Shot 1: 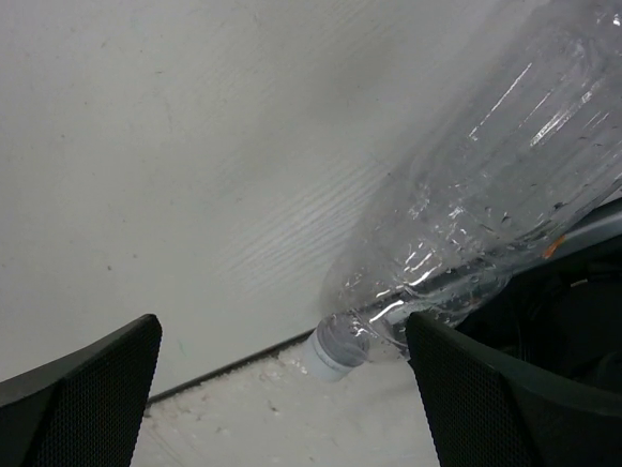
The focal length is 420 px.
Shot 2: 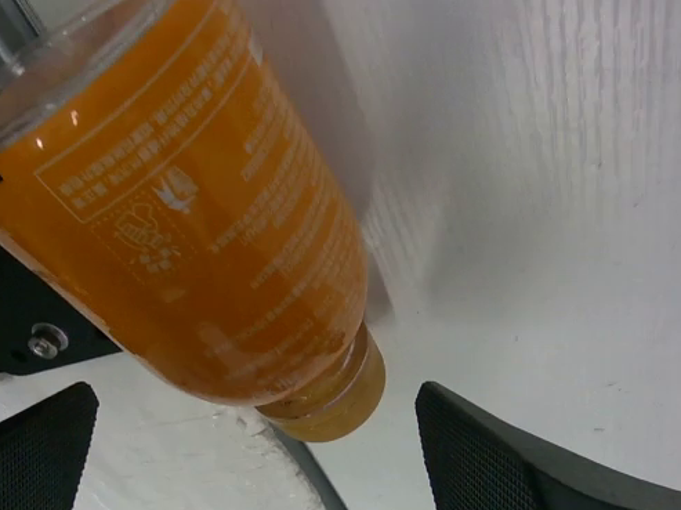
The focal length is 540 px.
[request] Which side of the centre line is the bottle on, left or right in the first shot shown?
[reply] right
